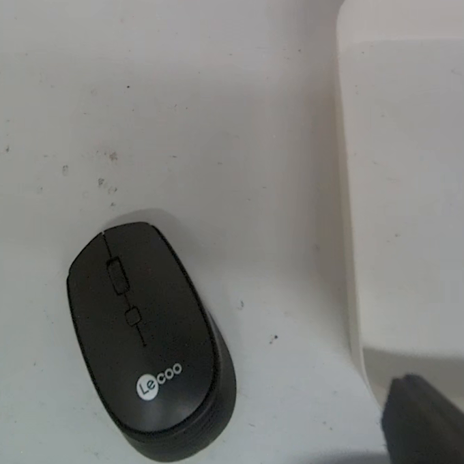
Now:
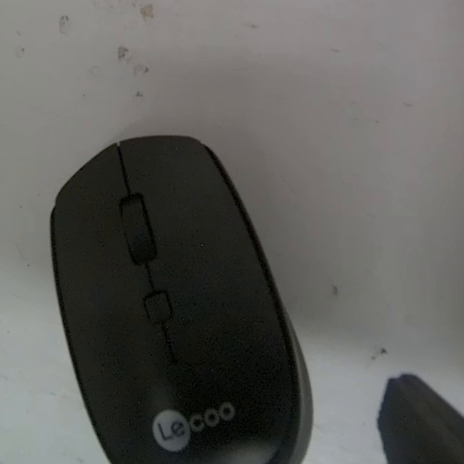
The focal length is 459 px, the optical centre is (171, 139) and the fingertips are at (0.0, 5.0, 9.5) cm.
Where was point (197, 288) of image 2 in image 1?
[154, 301]
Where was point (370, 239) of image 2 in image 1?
[256, 269]
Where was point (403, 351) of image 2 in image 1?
[287, 334]
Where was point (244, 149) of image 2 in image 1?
[176, 226]
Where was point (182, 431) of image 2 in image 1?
[153, 386]
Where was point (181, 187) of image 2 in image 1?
[140, 249]
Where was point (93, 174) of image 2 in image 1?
[89, 251]
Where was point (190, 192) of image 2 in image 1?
[146, 251]
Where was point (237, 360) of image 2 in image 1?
[180, 338]
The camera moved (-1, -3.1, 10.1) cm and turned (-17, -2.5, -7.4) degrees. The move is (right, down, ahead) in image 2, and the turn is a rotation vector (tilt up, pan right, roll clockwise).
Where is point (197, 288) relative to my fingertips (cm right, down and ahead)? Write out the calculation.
Same point in image 1: (154, 301)
Lens distortion: small
Corrected for the turn = (154, 301) rotated by (17, 2.5, 7.4) degrees = (163, 157)
Parallax in y = 157 - 288 = -131 px
Pixels from centre = 157 - 139 = 18 px
Depth = (focal length · move down - pixels from centre · move ahead) / parallax = (459 · (-3.1) - 18 · 10.1) / (-131) = (-1422.9 - 181.8) / (-131) = -1604.7 / (-131) = 12.2 cm
Right of the camera ≈ 0.7 cm
Down from the camera ≈ 3.7 cm
From the fingertips = (right, down, depth) - fingertips = (0.7, 3.7, 12.2) - (0.0, 5.0, 9.5) = (0.7, -1.3, 2.7) cm
Would closing now pinch that exact spot? no
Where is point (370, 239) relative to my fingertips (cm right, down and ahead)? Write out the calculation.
Same point in image 1: (256, 269)
Lens distortion: small
Corrected for the turn = (256, 269) rotated by (17, 2.5, 7.4) degrees = (265, 141)
Parallax in x = 265 - 370 = -105 px
Pixels from centre = 265 - 171 = 94 px
Depth = (focal length · move right - pixels from centre · move ahead) / parallax = (459 · (-1) - 94 · 10.1) / (-105) = (-459 - 949.4) / (-105) = -1408.4 / (-105) = 13.4 cm
Right of the camera = (x - centre x) · depth / focal length = (370 - 171) · 13.4 / 459 = 5.8 cm
Down from the camera = (y - centre y) · depth / focal length = (239 - 139) · 13.4 / 459 = 2.9 cm
From the fingertips = (right, down, depth) - fingertips = (5.8, 2.9, 13.4) - (0.0, 5.0, 9.5) = (5.8, -2.1, 3.9) cm
Would closing now pinch that exact spot? no
